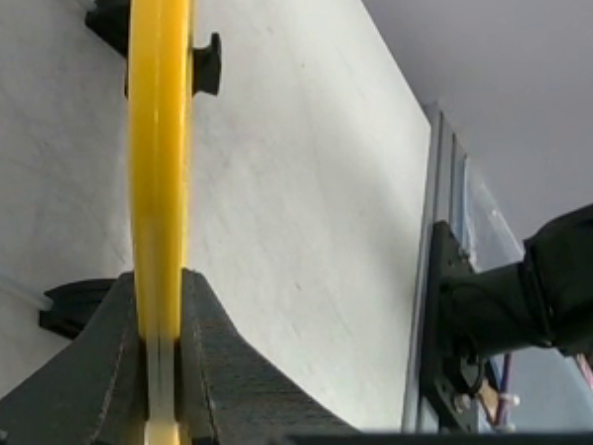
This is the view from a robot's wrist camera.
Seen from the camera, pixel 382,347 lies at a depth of 52 cm.
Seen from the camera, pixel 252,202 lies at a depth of 42 cm.
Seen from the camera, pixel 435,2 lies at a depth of 80 cm.
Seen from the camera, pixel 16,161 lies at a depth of 27 cm.
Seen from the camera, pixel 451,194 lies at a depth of 78 cm.
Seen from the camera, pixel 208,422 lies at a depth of 8 cm.
